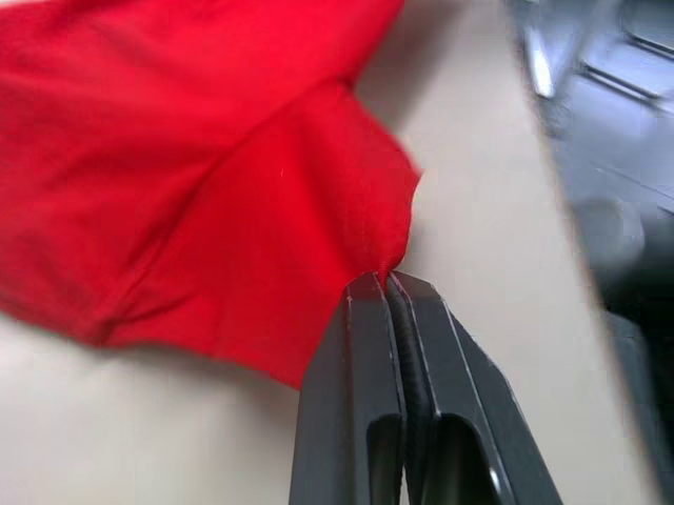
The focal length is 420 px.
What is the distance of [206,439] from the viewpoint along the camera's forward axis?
128mm

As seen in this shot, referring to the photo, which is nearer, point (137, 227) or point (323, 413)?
point (323, 413)

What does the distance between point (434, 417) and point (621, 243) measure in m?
0.351

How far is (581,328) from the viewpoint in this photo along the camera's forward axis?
15.9 centimetres

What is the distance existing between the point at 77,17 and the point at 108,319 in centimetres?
21.9

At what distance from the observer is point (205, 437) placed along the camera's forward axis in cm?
12.9

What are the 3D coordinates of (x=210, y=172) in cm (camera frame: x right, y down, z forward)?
(-5.4, -3.4, 17.6)

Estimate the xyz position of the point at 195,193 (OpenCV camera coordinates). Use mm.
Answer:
(-58, -24, 171)

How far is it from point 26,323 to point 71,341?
0.067ft

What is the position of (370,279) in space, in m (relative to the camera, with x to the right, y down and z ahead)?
(0.007, 0.006, 0.087)

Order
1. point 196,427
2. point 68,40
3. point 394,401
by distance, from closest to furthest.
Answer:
1. point 394,401
2. point 196,427
3. point 68,40

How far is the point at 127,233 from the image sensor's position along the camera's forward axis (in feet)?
0.529

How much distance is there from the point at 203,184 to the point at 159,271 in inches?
1.65

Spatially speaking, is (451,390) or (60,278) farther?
(60,278)

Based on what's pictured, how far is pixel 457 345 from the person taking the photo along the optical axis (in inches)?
2.61

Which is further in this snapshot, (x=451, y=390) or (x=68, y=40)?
(x=68, y=40)

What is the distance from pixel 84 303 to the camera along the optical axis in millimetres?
146

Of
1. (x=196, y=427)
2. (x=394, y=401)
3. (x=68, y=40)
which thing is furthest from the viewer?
(x=68, y=40)

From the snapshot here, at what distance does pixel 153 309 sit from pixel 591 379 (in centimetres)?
15.8

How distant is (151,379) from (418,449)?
0.108 metres

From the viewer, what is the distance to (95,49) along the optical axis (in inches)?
9.31

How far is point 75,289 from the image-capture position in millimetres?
150

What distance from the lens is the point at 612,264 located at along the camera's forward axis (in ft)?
1.071
